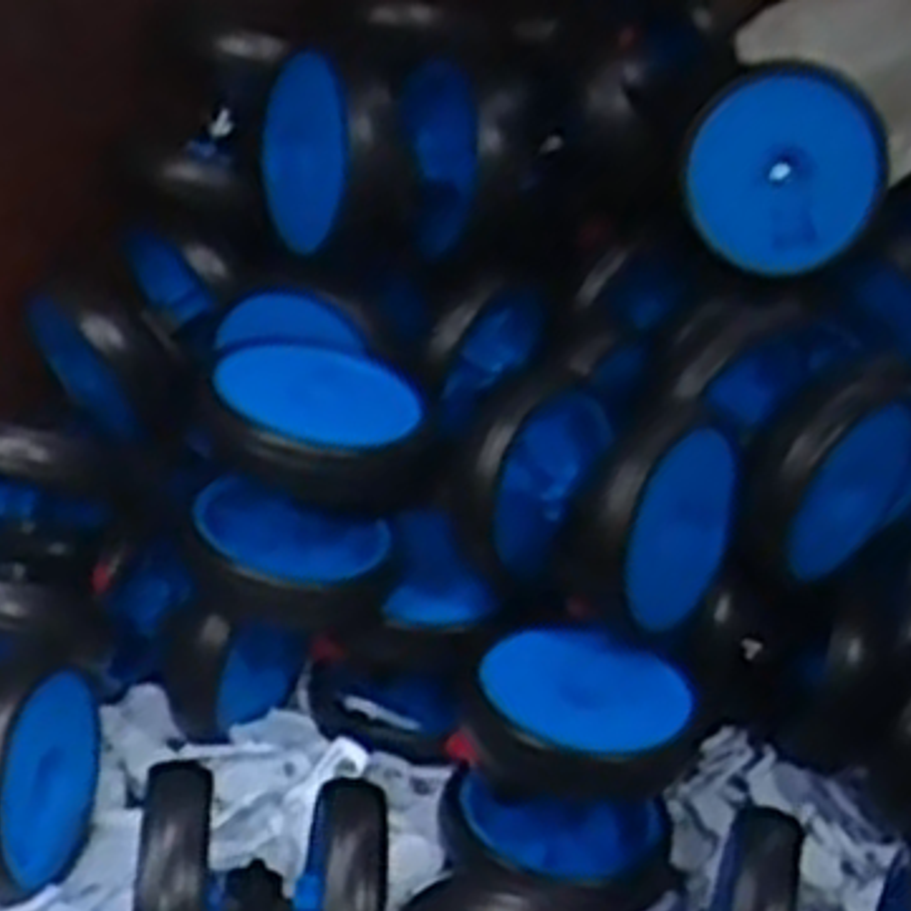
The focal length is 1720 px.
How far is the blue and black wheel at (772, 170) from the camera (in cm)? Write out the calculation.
Endpoints: (785, 62), (785, 278)
Actual span ~ 13.7 cm
Apparent span = 278 - 62 = 216 px
Depth = focal length * actual span / apparent span = 1720 * 13.7 / 216 = 109.1 cm
